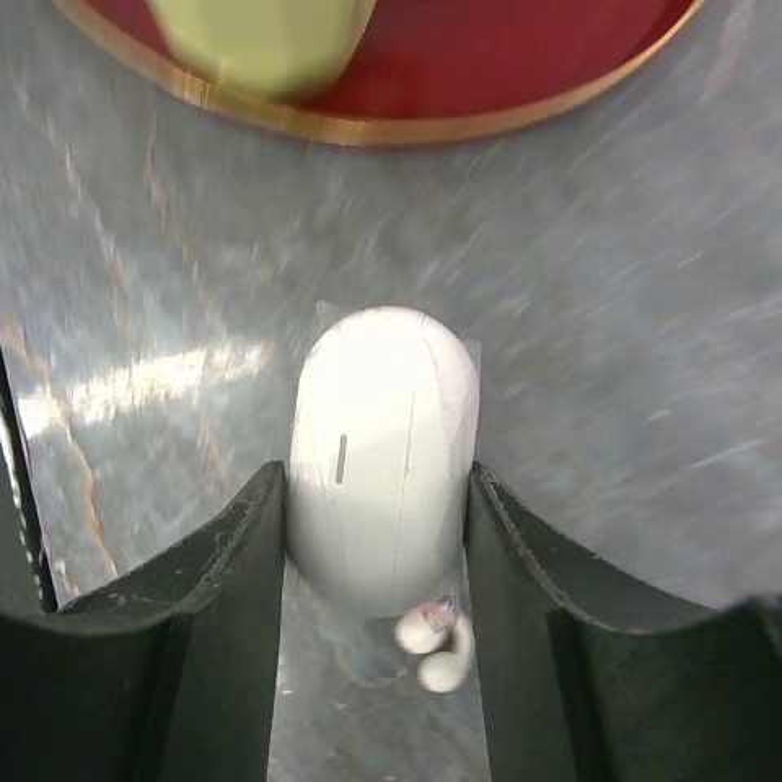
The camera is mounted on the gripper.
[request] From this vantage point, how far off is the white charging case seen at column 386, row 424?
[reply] Approximately 12.8 cm.
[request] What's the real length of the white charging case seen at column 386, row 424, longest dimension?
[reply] around 6.5 cm
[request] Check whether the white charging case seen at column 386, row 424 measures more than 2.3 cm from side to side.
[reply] yes
